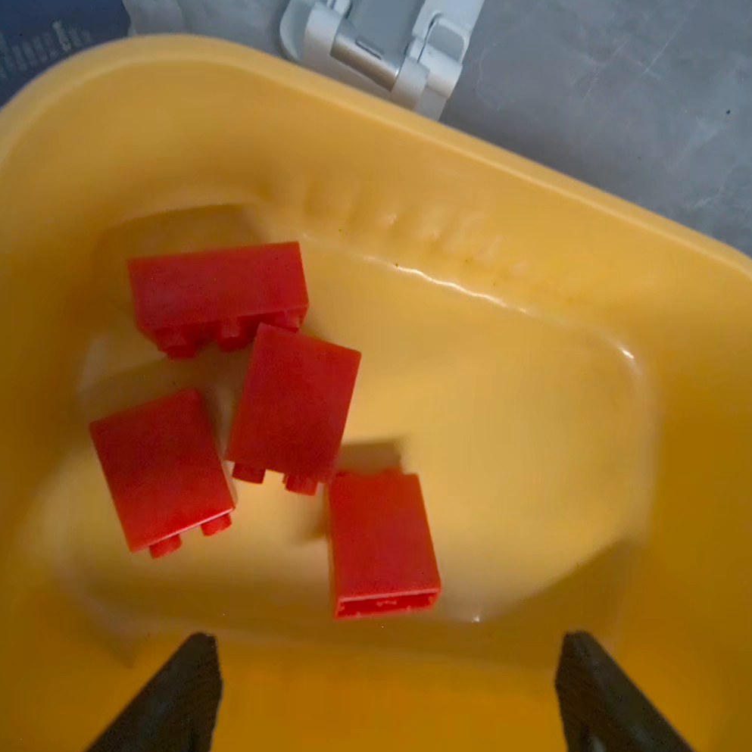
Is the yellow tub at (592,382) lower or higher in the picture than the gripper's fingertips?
The yellow tub at (592,382) is higher in the picture.
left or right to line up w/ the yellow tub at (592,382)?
Right, as far as I can tell.
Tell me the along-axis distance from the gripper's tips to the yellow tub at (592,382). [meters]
The yellow tub at (592,382): 0.127 m.
